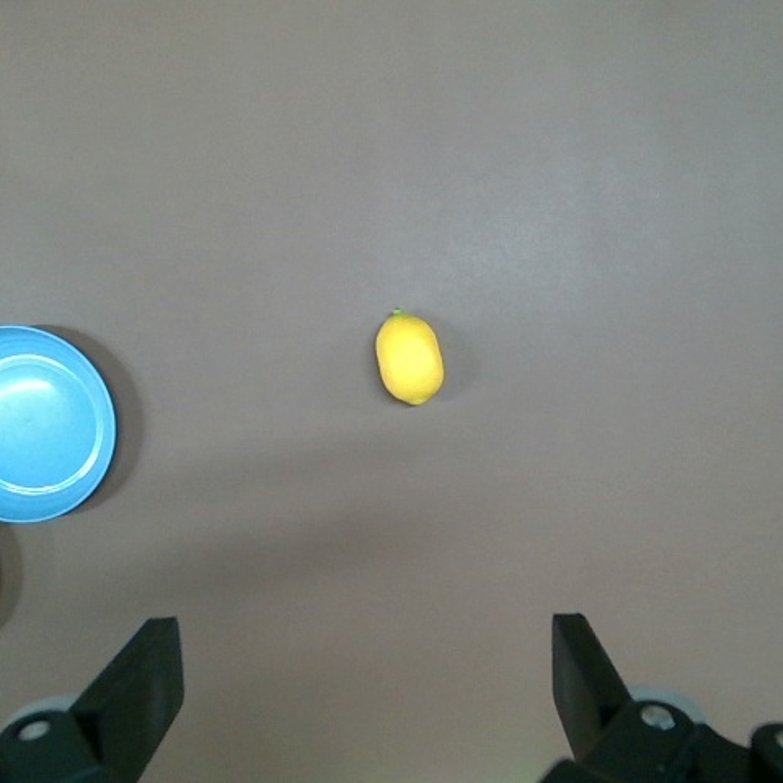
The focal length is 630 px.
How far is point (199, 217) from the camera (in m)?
0.62
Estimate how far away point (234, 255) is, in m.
0.63
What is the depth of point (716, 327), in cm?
63.0
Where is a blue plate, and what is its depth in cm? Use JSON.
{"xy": [17, 420], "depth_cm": 63.8}
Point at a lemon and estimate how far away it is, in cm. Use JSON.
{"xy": [408, 346], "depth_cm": 57.9}
